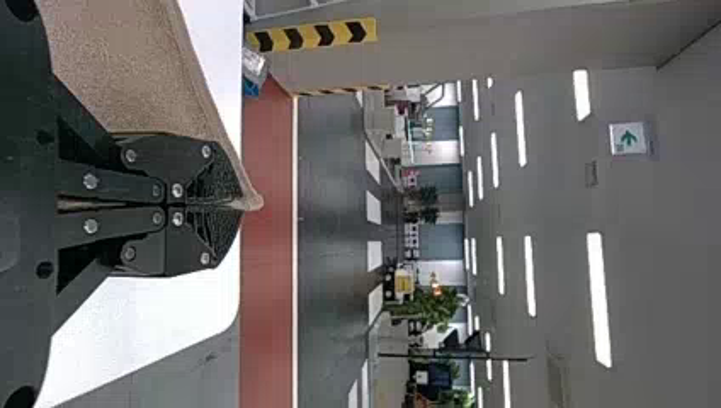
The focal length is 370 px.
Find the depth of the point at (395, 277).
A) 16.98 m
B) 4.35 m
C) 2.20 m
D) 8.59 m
D
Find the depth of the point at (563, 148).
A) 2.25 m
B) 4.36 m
B
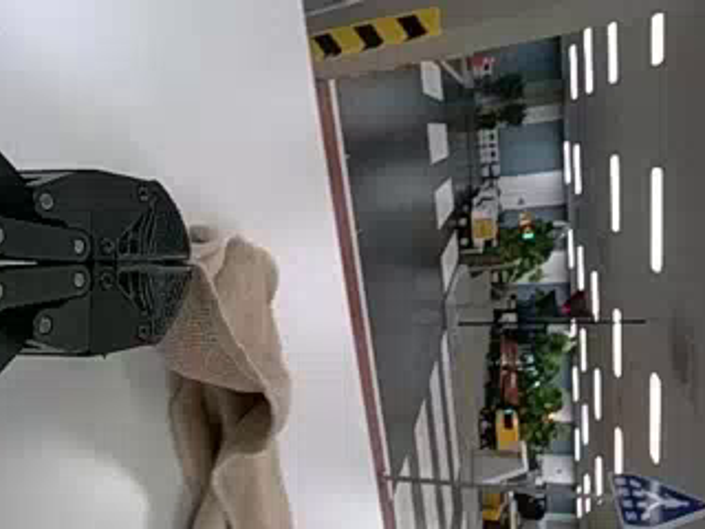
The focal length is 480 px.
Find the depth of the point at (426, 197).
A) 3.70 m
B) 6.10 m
B
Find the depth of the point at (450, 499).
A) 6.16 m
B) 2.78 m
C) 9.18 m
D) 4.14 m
A
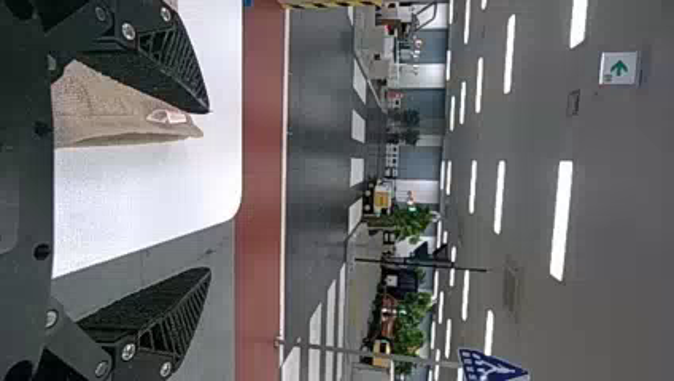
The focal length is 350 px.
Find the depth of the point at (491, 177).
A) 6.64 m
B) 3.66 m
A
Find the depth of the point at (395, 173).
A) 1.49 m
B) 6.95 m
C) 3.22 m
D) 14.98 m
D
